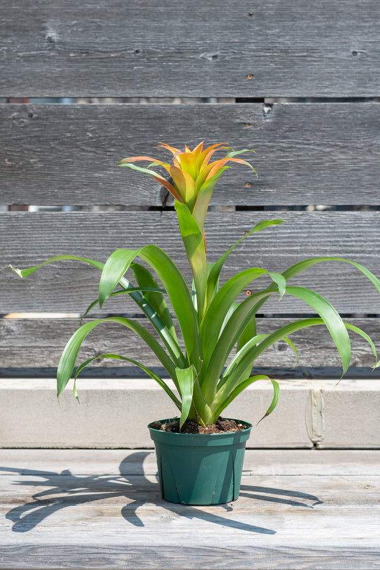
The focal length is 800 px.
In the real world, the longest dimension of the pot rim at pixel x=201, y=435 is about 0.149 m.
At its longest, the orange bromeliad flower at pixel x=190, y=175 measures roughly 0.199 m.
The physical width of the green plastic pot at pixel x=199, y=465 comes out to 0.121 m.
